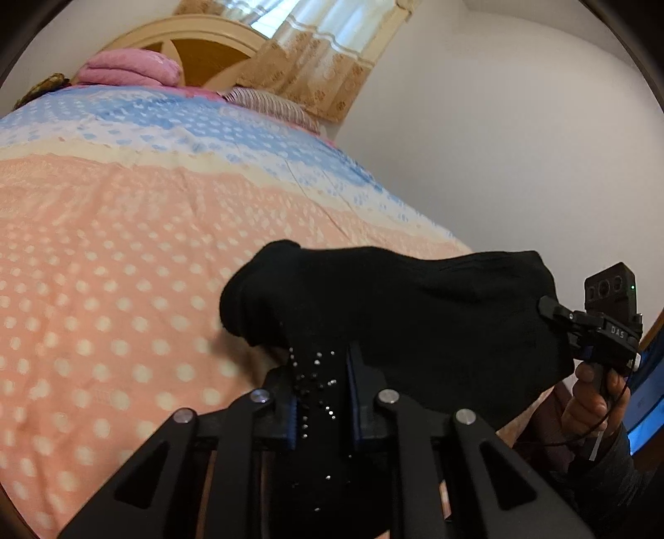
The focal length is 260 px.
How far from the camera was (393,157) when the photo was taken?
1800 millimetres

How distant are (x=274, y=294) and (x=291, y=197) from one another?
11.77 inches

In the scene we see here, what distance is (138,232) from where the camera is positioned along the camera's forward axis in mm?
175

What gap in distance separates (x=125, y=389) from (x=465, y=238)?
1619 mm

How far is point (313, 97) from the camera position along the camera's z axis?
147.7cm

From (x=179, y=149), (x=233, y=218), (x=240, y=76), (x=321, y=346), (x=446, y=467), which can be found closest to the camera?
(x=446, y=467)

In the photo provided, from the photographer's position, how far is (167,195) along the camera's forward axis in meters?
0.232

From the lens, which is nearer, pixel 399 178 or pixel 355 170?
pixel 355 170

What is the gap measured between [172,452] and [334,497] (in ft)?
0.177

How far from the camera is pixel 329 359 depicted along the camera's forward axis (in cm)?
10.0

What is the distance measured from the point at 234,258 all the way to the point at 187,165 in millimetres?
218

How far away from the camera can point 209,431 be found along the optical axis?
0.212 ft

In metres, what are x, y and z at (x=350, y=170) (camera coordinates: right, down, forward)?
(0.091, -0.404, 0.841)

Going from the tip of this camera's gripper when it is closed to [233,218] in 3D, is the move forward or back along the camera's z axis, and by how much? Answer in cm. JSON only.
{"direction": "forward", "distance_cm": 12.5}

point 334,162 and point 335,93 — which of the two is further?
point 335,93

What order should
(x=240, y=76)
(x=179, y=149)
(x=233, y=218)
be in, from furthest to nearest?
1. (x=240, y=76)
2. (x=179, y=149)
3. (x=233, y=218)

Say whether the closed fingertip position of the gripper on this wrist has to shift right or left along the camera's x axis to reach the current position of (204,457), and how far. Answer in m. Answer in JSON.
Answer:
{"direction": "left", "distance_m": 0.037}

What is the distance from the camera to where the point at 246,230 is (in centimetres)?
24.9

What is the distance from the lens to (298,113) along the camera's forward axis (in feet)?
4.306

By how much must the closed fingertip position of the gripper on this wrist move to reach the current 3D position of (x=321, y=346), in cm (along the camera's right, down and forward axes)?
(-0.1, -0.9, -2.7)

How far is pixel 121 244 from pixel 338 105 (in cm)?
201.1

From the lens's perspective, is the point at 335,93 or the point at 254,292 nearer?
the point at 254,292

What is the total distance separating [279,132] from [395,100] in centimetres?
152.4

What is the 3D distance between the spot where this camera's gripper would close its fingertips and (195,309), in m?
0.087

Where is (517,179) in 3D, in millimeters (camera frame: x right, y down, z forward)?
(1091, -588, 1035)

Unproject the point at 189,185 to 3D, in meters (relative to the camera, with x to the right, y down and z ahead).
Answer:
(-0.169, -0.123, 0.268)

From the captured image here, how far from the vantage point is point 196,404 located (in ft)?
0.346
